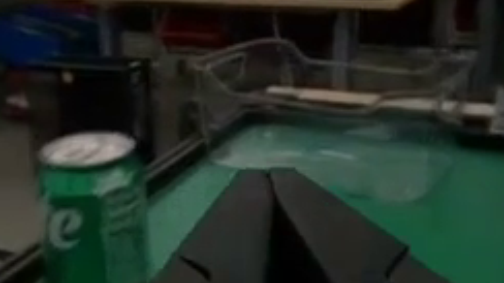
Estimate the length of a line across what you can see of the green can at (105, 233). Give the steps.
Real span: about 6.0 cm
Edges: (45, 237), (146, 231)
Span in pixels = sqrt((146 - 45)^2 + (237 - 231)^2) = 101 px
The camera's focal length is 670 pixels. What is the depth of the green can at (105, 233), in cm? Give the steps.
Depth = focal length * real span / span in pixels = 670 * 6.0 / 101 = 39.8 cm
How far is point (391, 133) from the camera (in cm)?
75.0
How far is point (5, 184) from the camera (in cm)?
288.8
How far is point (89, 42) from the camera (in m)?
3.445
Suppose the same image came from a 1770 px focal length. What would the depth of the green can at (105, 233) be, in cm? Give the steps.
Depth = focal length * real span / span in pixels = 1770 * 6.0 / 101 = 105.1 cm
